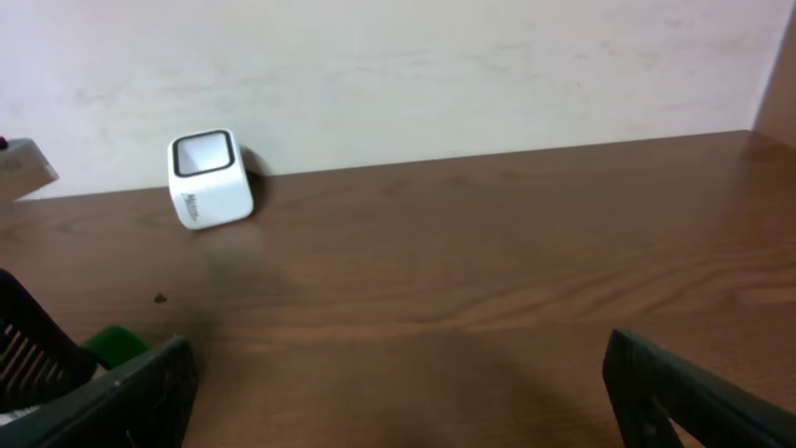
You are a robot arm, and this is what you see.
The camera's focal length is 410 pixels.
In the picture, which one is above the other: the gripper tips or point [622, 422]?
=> In the picture, the gripper tips are above point [622, 422].
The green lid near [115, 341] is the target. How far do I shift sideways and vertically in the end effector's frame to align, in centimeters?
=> The sideways and vertical offset from the gripper's axis to the green lid near [115, 341] is 18 cm to the left and 10 cm down.
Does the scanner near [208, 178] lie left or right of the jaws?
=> To grasp the scanner near [208, 178], the jaws have to slide left.
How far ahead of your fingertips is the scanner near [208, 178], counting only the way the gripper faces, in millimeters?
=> In the pointing direction, the distance still to close between the jaws and the scanner near [208, 178] is 374 mm.
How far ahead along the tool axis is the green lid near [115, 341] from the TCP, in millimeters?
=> The approach depth from the fingertips to the green lid near [115, 341] is about 126 mm.
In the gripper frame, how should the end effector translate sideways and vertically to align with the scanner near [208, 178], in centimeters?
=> The in-plane displacement from the gripper axis to the scanner near [208, 178] amounts to 22 cm to the left and 8 cm down.
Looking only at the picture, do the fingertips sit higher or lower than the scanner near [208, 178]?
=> In the picture, the fingertips appear lower than the scanner near [208, 178].
